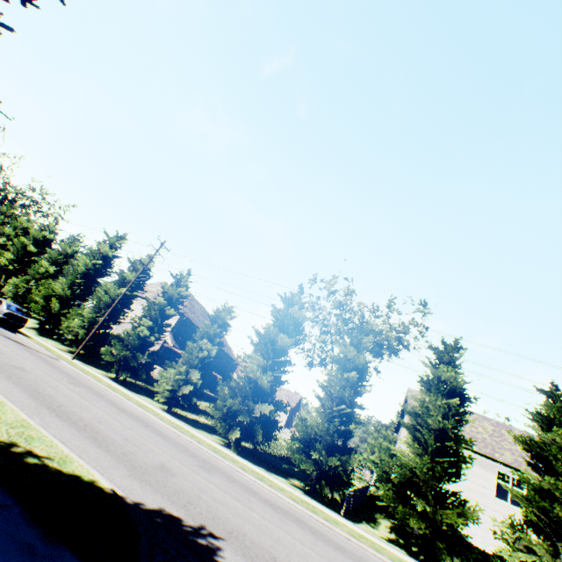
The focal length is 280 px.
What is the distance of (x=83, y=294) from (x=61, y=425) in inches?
966

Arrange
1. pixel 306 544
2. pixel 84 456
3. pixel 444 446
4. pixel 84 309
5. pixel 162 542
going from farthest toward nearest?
pixel 84 309, pixel 444 446, pixel 306 544, pixel 84 456, pixel 162 542

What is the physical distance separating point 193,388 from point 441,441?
15.9m

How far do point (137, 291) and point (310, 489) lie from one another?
852 inches

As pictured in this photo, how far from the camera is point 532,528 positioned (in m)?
13.6

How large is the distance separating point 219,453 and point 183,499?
26.1ft

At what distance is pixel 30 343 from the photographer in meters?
19.2

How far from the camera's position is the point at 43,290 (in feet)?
85.8

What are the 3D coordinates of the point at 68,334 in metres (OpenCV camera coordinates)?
(-18.60, 4.64, 24.55)

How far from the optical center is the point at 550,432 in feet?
47.5

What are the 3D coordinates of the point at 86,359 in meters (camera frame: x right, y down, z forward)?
(-17.21, 6.95, 24.86)

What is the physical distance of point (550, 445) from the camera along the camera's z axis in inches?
596

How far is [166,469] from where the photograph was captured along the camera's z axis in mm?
8375

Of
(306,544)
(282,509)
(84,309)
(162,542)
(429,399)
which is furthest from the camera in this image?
(84,309)

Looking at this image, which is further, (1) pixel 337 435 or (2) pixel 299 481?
(2) pixel 299 481

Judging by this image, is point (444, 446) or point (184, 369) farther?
point (184, 369)

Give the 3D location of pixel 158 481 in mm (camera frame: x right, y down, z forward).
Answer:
(-3125, 5118, 7168)

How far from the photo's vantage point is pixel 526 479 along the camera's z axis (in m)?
14.1

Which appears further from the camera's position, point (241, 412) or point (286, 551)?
point (241, 412)

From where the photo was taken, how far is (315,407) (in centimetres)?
1733

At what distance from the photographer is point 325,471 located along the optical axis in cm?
1533

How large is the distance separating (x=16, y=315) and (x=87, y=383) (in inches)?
411

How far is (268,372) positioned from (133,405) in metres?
7.94
